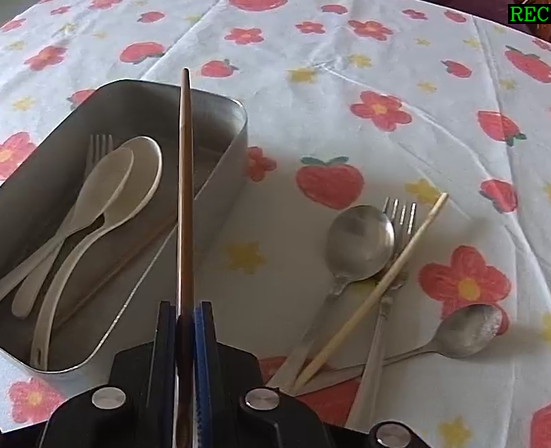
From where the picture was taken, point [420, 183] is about 0.309 m away.
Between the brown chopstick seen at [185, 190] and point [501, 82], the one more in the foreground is the brown chopstick seen at [185, 190].
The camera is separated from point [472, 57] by 0.447 m.
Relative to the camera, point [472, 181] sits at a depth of 0.314 m.
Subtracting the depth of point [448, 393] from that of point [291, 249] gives 0.056 m.
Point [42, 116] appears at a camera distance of 0.350 m.
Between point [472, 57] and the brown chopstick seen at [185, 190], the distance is 0.447 m.
